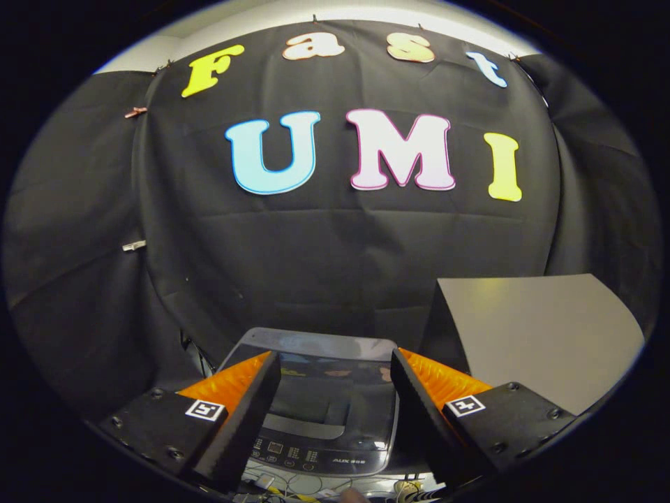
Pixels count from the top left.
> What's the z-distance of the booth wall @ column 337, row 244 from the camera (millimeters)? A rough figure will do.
732 millimeters
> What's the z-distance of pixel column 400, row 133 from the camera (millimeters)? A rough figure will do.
613 millimeters
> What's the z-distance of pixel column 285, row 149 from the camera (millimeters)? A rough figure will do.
642 millimeters
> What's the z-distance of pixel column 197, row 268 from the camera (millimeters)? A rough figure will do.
780 millimeters
